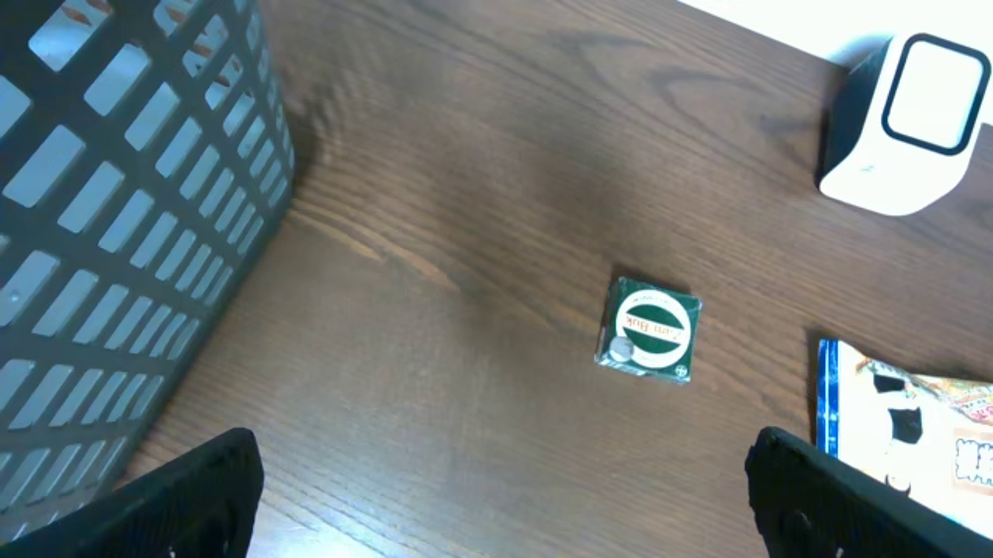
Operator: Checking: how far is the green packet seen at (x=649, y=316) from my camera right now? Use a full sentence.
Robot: The distance between the camera and the green packet seen at (x=649, y=316) comes out to 35.8 cm.
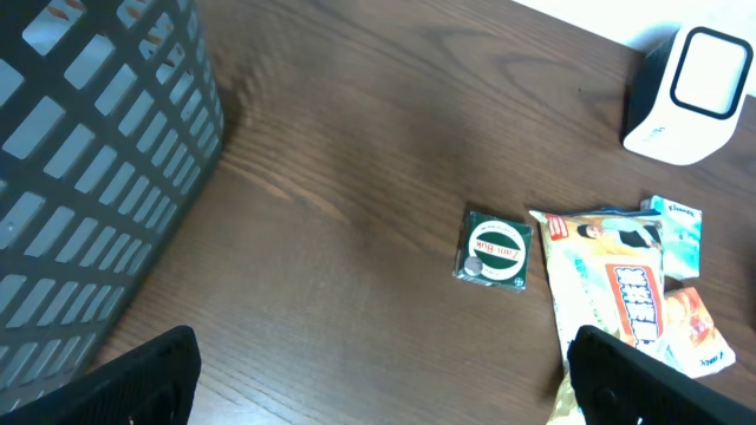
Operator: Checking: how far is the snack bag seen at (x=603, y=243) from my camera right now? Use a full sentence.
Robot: The distance between the camera and the snack bag seen at (x=603, y=243) comes out to 34.1 cm.
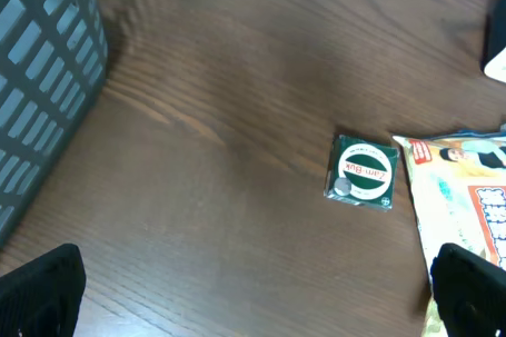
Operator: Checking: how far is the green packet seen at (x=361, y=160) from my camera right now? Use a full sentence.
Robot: The distance between the camera and the green packet seen at (x=361, y=160) comes out to 35.9 cm.
